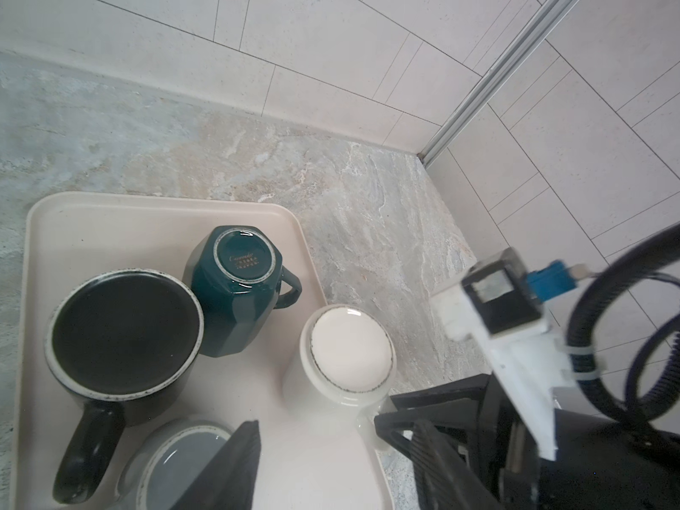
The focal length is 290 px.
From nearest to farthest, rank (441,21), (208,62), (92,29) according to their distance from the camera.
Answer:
(92,29)
(208,62)
(441,21)

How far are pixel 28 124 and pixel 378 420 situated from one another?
0.44m

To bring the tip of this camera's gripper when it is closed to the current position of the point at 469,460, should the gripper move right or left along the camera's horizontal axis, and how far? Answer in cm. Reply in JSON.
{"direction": "right", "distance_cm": 8.2}

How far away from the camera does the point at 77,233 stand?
0.27 metres

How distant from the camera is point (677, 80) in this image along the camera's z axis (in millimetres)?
450

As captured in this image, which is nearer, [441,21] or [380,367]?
[380,367]

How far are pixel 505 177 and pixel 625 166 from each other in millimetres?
193

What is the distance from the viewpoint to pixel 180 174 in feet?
1.18

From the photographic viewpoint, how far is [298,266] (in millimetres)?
372

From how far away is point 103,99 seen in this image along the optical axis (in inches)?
14.20

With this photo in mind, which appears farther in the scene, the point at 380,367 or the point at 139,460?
the point at 380,367

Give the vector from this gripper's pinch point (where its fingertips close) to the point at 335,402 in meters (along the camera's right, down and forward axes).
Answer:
(-0.003, 0.052, 0.121)

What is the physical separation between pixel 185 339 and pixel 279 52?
448mm

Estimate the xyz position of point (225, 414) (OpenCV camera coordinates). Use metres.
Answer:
(-0.103, 0.133, 0.248)

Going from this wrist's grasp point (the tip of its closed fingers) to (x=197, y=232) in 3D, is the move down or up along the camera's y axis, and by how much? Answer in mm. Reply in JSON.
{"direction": "up", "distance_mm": 78}

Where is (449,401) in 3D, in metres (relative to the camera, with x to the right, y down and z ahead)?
(0.075, 0.095, 0.194)

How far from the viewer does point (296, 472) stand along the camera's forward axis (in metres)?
0.25

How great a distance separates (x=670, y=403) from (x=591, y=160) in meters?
0.55

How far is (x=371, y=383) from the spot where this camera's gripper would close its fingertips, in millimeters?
142

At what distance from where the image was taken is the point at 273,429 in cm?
26.1

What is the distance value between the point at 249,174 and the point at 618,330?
674mm

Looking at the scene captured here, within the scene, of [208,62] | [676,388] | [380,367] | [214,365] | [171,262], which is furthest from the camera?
[208,62]

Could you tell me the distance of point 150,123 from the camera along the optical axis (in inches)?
14.87

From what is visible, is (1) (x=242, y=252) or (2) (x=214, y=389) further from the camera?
(2) (x=214, y=389)

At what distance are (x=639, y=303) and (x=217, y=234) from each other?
26.10 inches

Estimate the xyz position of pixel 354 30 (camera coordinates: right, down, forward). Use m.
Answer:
(0.022, -0.338, 0.475)

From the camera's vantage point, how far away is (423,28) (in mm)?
511
